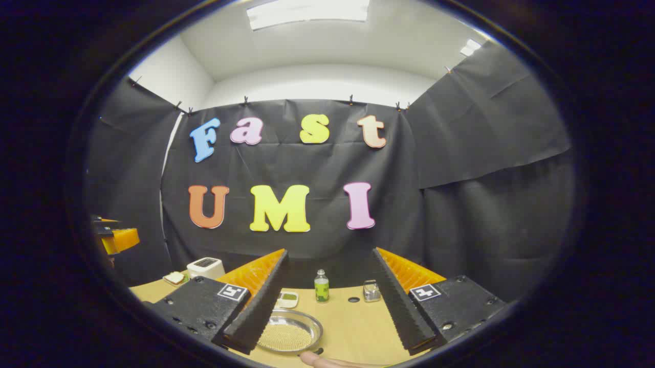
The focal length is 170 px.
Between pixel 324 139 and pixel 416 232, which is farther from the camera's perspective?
pixel 324 139

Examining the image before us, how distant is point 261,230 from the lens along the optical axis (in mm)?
885

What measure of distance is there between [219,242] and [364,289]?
2.884ft

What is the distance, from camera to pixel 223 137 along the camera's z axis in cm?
92.3

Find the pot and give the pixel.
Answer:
(289, 334)

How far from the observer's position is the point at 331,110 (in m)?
1.109

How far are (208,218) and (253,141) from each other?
2.136ft

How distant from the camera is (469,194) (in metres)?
0.551

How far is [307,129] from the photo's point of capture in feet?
3.450

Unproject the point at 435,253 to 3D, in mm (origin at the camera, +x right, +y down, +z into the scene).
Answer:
(582, 407, 695)

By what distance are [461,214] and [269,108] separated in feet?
4.767

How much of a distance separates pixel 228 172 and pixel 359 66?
1978mm

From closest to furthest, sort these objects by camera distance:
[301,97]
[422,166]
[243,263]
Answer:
[243,263] < [422,166] < [301,97]

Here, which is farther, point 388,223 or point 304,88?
point 304,88

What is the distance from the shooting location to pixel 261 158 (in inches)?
38.67

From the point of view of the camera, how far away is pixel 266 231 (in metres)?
0.890

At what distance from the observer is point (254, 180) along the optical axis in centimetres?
94.8

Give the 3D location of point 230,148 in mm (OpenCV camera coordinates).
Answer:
(-669, -300, 938)
